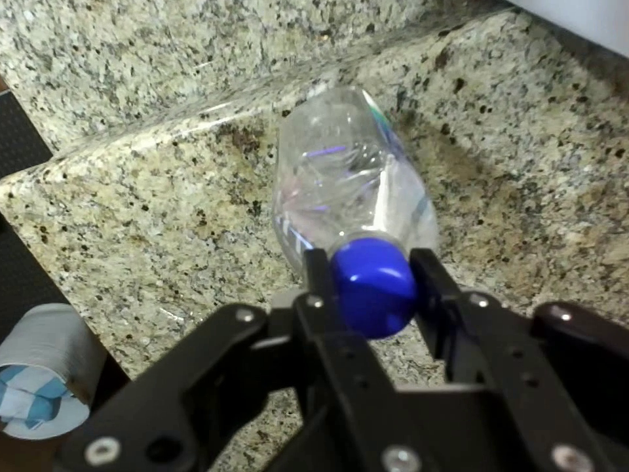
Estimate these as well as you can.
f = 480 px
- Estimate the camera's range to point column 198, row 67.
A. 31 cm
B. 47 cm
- B
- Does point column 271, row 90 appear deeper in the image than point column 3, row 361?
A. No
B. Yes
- A
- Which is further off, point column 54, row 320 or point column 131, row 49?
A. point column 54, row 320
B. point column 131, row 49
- A
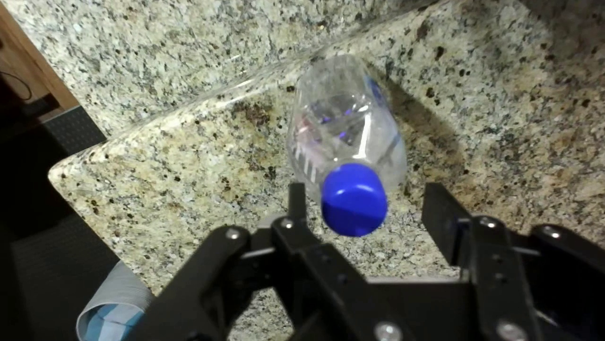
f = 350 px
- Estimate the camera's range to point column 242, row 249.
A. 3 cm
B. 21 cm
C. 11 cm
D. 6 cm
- C
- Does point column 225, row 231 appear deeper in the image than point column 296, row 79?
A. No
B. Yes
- A
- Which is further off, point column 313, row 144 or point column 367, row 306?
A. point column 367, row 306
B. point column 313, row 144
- B
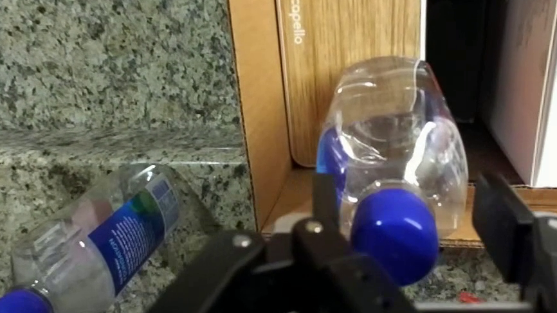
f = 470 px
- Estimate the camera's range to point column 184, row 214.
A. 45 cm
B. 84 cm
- A
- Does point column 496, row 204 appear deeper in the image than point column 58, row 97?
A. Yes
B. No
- B
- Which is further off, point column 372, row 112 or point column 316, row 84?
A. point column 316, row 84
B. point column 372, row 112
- A
